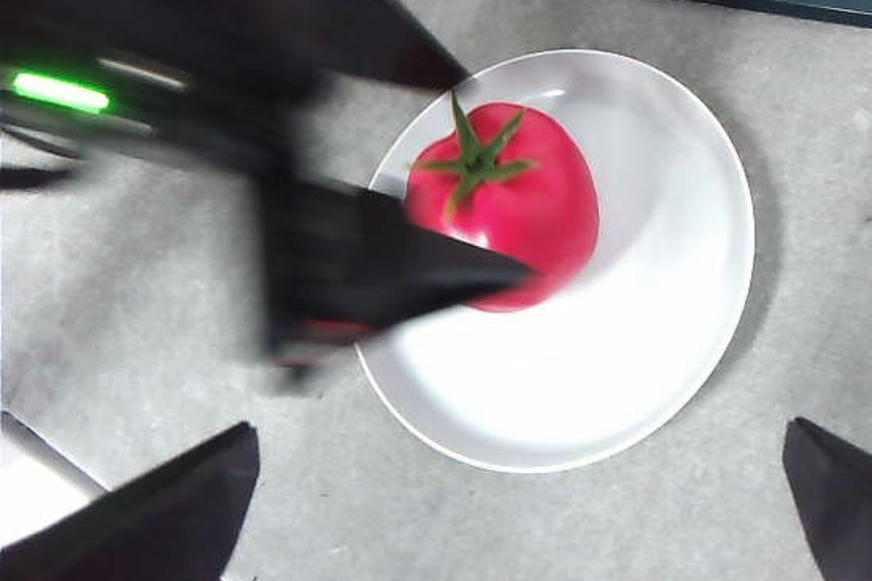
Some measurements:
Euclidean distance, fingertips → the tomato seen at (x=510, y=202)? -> It measures 13.9 cm.
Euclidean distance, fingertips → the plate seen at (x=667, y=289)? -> It measures 17.7 cm.
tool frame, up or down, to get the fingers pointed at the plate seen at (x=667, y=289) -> Move the gripper down.
